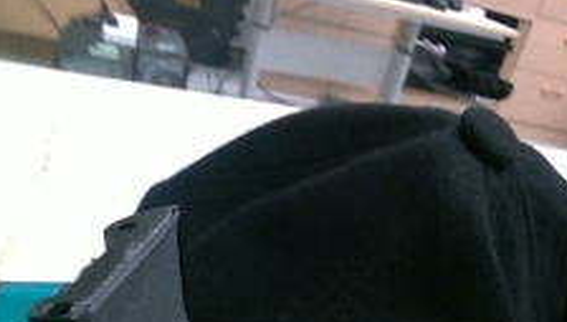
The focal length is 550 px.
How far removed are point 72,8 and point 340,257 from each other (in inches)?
94.88

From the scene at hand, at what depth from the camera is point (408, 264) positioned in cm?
8.9

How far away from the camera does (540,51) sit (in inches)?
115.24

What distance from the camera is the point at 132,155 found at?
349mm

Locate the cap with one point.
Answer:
(396, 320)

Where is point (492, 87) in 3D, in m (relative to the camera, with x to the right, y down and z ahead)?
(0.753, -0.263, 1.959)

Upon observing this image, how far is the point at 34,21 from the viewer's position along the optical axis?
228.0 centimetres

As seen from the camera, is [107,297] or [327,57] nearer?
[107,297]

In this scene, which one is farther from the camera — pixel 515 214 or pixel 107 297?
pixel 515 214

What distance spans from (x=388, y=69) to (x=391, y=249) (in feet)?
7.016

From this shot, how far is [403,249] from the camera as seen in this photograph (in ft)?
0.297

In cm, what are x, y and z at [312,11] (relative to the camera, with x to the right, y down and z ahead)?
(14.2, -69.2, 264.7)

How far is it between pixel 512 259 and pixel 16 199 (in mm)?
260

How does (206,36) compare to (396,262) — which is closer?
(396,262)

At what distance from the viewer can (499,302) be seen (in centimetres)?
9.7

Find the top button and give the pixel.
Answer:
[489,138]

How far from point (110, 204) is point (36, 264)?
5.9cm

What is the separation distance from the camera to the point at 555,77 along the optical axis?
299.5 cm

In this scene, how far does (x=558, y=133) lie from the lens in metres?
3.139
